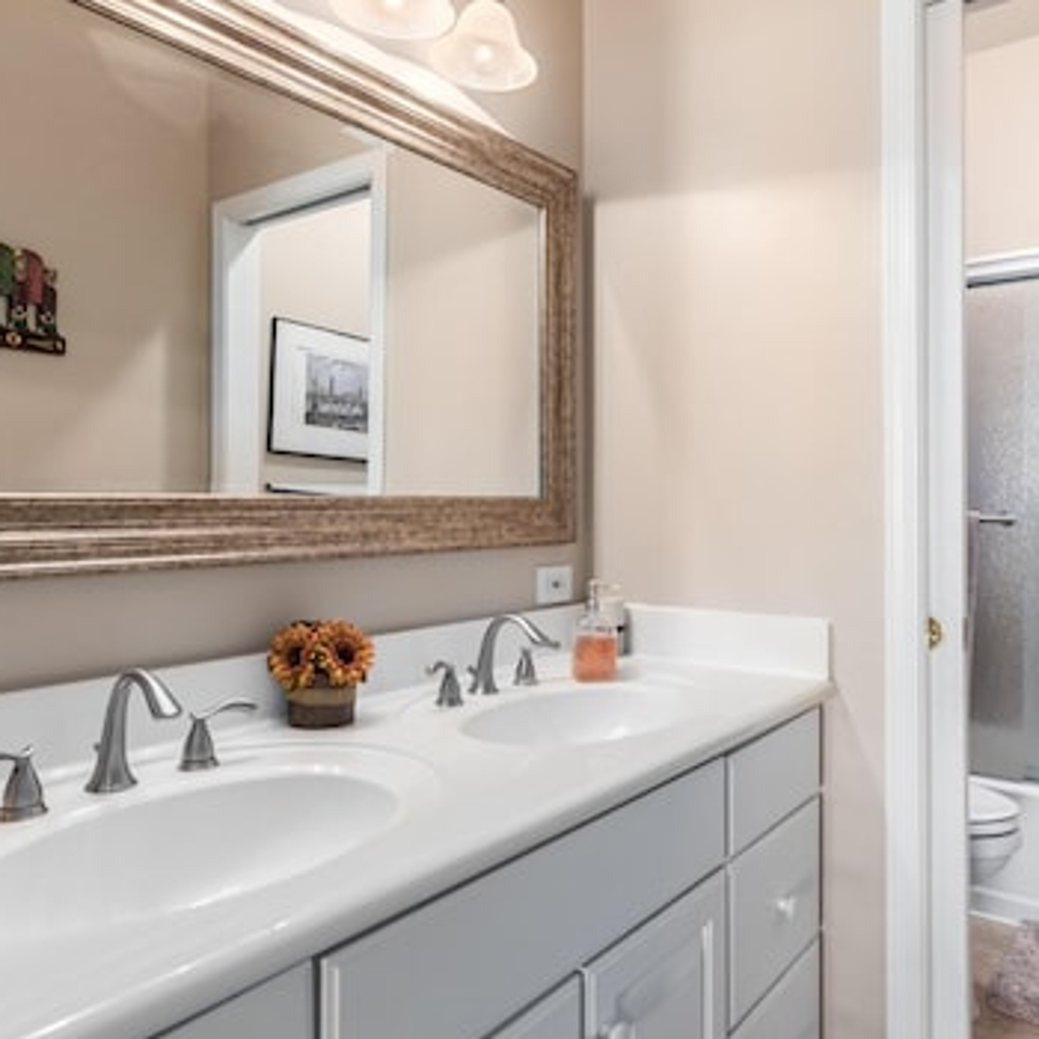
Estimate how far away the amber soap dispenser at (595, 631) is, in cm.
157.6
